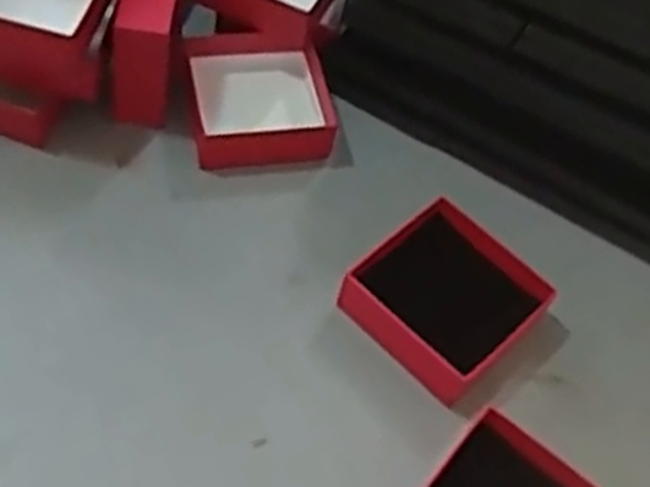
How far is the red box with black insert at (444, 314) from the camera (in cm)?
56.0
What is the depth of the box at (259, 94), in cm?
65.0
